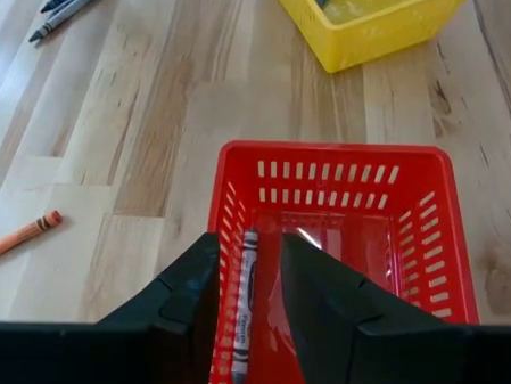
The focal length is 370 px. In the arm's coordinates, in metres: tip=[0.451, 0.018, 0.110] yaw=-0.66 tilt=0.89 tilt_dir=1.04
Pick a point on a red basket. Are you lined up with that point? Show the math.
Red basket: at (422, 264)
Spot straight below the gripper: (272, 322)
Offset right in the picture ≈ 0.079 m
Offset up in the picture ≈ 0.021 m
Picture right, in the arm's axes = (cos(yaw), sin(yaw)) = (cos(-0.66), sin(-0.66)) = (0.790, -0.613)
Picture up, in the arm's axes = (-sin(yaw), cos(yaw)) = (0.613, 0.790)
Move = offset right * picture right + offset up * picture up = 0.079 * (0.790, -0.613) + 0.021 * (0.613, 0.790) = (0.075, -0.032) m
Goal = tip + move = (0.451, 0.018) + (0.075, -0.032) = (0.526, -0.014) m
Length of the move = sqrt(0.075^2 + (-0.032)^2) = 0.082 m
Lined up (within 0.02 m)? 0.082 >= 0.02, so no
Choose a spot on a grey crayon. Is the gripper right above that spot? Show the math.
Grey crayon: at (244, 304)
Spot straight below the gripper: (272, 322)
Offset right in the picture ≈ -0.015 m
Offset up in the picture ≈ 0.009 m
Picture right, in the arm's axes = (cos(yaw), sin(yaw)) = (cos(-0.66), sin(-0.66)) = (0.790, -0.613)
Picture up, in the arm's axes = (-sin(yaw), cos(yaw)) = (0.613, 0.790)
Move = offset right * picture right + offset up * picture up = -0.015 * (0.790, -0.613) + 0.009 * (0.613, 0.790) = (-0.006, 0.016) m
Goal = tip + move = (0.451, 0.018) + (-0.006, 0.016) = (0.445, 0.034) m
Length of the move = sqrt((-0.006)^2 + 0.016^2) = 0.017 m
Lined up (within 0.02 m)? 0.017 < 0.02, so yes
